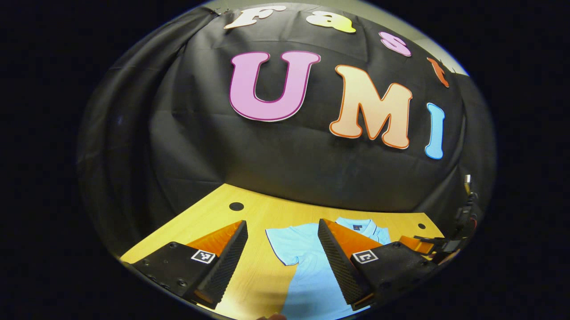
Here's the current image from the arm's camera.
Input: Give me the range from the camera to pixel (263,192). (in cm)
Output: Pixel (263,192) has a depth from the camera of 57.4 centimeters.
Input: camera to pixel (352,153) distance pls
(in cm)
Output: Relative to the camera, pixel (352,153) sits at a depth of 45.4 centimeters.
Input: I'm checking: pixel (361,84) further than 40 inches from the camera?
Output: No
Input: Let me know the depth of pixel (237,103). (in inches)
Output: The depth of pixel (237,103) is 18.1 inches.
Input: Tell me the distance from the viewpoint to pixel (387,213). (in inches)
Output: The camera is separated from pixel (387,213) by 19.0 inches.
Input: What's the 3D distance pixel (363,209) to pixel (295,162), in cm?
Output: Taking depth into account, pixel (363,209) and pixel (295,162) are 37.9 centimeters apart.
